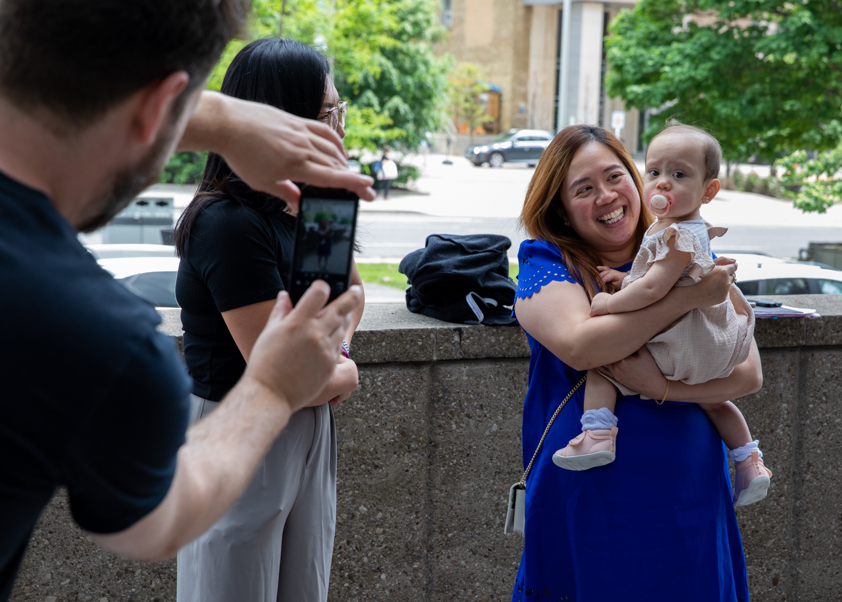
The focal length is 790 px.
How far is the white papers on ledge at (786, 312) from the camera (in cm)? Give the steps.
Endpoints: (753, 312), (815, 310)
Actual size ≈ 28.2 cm
Apparent size = √((815 − 753)² + (312 − 310)²) = 62 px
Depth = focal length × actual size ÷ apparent size = 790 × 28.2 ÷ 62 = 359.3 cm
